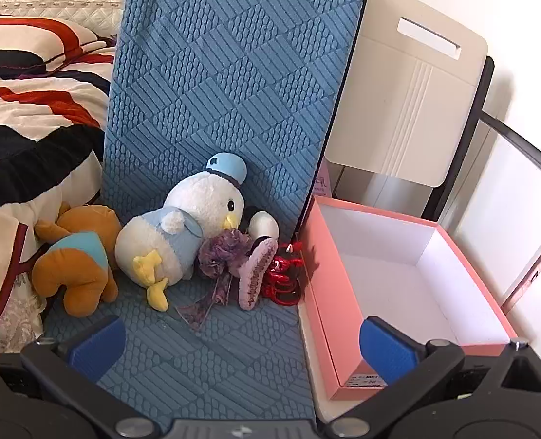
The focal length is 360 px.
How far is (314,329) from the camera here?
1.670 feet

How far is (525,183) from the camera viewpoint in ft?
1.871

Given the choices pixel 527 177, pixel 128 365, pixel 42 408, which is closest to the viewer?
pixel 42 408

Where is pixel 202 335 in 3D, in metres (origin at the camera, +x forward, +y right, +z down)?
(0.472, -0.091, 0.156)

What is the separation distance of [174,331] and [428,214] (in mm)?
545

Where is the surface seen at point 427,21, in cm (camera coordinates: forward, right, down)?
(52.3, 27.4, -34.2)

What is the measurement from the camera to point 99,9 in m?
1.147

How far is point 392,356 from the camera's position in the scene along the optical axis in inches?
4.37

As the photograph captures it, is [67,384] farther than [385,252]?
No

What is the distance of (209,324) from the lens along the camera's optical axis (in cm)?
48.9

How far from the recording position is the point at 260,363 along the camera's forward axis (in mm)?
459

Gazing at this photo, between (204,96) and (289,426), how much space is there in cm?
51.5

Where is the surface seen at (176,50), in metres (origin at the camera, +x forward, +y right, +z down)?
(0.476, -0.131, -0.246)

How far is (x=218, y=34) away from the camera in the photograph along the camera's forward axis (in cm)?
47.1

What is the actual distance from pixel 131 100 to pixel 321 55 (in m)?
0.291

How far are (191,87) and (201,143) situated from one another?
0.089m

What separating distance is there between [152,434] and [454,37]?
0.708m

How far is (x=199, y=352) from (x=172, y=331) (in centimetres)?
4.8

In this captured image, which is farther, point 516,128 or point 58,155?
point 516,128

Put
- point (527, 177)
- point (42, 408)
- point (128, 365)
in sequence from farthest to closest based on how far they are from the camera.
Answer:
point (527, 177), point (128, 365), point (42, 408)

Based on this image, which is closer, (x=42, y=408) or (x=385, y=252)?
(x=42, y=408)

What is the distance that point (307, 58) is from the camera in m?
0.503

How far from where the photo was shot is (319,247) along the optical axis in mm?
563
